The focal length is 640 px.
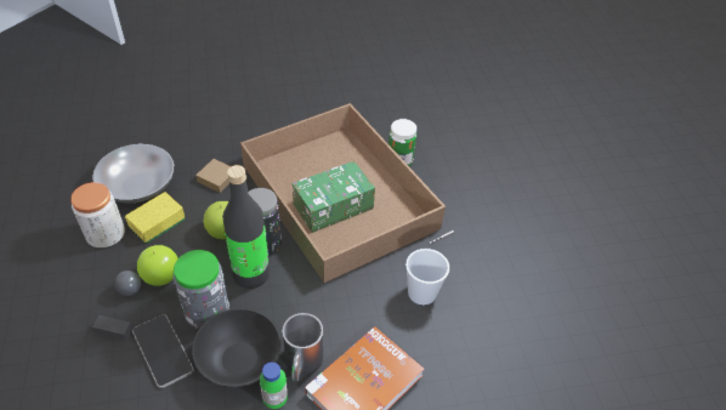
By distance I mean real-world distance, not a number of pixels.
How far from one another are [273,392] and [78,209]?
55.7 centimetres

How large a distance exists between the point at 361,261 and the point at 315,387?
0.307m

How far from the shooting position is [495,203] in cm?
149.1

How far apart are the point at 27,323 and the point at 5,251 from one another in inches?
8.11

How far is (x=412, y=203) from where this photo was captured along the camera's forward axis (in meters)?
1.475

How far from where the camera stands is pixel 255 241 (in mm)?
1197

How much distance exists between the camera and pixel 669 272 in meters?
1.377

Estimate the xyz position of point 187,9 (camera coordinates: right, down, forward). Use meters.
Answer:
(-0.556, -0.621, 2.001)

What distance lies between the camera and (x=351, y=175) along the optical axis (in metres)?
1.427

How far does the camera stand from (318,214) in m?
1.365

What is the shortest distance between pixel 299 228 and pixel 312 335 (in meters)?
0.240

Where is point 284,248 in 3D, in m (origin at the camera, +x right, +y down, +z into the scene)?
(-0.171, 0.094, 1.372)

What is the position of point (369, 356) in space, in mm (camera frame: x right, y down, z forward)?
(12, 280, 1174)

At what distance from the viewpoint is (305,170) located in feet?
5.026

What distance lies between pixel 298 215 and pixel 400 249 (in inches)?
9.60

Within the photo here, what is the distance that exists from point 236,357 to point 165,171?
1.728ft

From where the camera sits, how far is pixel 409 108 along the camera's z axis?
1711 mm

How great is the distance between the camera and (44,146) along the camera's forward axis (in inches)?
61.17
